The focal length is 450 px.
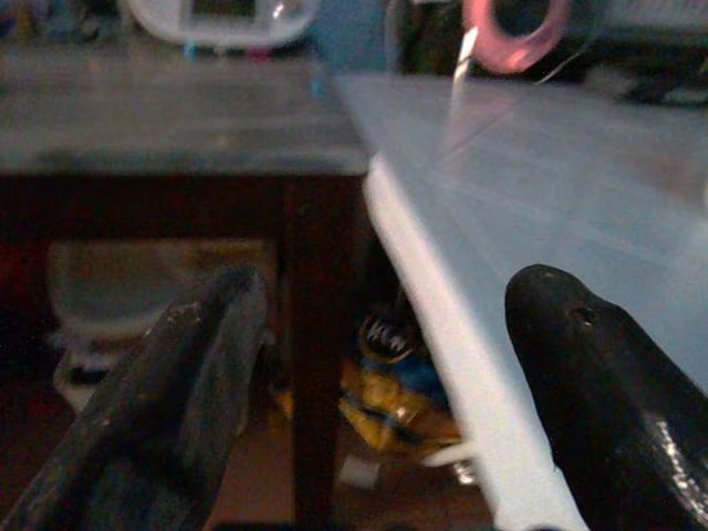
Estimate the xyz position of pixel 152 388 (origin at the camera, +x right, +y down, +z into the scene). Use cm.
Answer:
(-2.8, 1.7, 6.1)

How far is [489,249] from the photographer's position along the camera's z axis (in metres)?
0.232

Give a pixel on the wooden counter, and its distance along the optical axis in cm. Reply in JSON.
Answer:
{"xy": [167, 122], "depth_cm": 40.4}

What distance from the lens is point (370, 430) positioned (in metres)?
0.819

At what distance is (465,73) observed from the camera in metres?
0.665

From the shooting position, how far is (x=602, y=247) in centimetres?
24.4

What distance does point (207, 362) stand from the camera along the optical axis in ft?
0.224

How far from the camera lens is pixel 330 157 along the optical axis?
360 millimetres

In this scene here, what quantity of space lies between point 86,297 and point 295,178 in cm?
64.1

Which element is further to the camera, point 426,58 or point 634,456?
point 426,58

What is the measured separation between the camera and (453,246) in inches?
9.17

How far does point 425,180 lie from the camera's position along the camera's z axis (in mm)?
302

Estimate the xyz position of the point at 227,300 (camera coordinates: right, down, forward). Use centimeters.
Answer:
(-2.3, 0.6, 7.9)

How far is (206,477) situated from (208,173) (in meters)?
0.330

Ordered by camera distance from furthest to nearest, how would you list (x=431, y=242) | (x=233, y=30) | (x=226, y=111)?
(x=233, y=30), (x=226, y=111), (x=431, y=242)

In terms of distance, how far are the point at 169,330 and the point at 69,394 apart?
933 mm

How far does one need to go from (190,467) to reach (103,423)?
1.4 centimetres

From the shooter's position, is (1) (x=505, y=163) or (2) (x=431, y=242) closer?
(2) (x=431, y=242)
